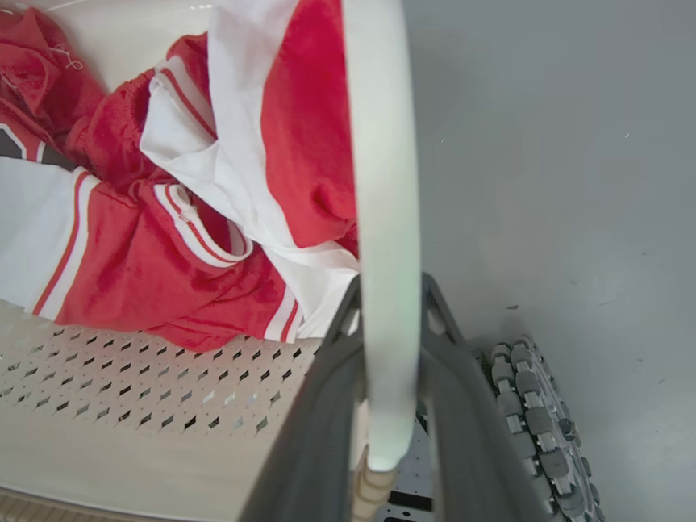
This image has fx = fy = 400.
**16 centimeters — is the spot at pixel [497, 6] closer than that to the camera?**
No

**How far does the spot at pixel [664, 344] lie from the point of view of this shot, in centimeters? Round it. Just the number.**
40

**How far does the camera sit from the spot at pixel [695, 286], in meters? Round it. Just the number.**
0.37

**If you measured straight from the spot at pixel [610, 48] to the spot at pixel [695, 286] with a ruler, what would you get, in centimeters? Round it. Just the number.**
25

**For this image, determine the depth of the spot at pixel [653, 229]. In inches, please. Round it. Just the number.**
14

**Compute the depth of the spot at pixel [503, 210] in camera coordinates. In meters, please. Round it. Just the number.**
0.40

